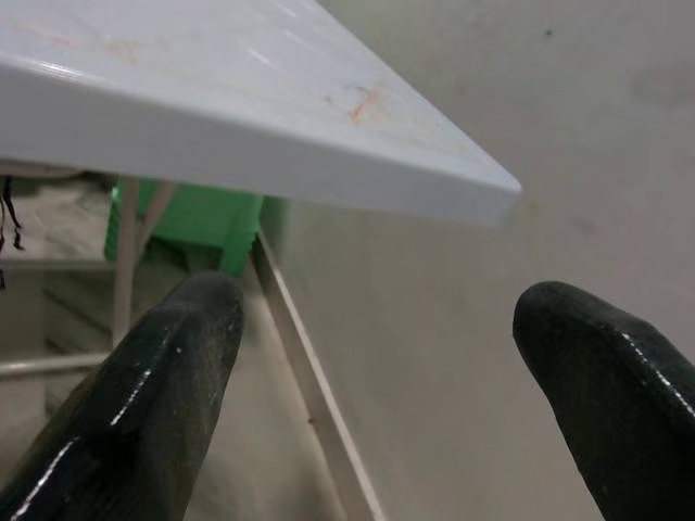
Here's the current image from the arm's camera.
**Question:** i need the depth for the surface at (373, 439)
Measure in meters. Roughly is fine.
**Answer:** about 0.82 m

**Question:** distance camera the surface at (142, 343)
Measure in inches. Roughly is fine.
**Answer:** about 3 in

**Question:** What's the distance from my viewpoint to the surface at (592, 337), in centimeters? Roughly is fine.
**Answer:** about 8 cm

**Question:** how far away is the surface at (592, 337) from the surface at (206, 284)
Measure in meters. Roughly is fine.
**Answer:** about 0.07 m

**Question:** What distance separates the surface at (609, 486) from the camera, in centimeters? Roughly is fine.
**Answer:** about 7 cm

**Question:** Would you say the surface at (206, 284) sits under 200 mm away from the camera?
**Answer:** yes

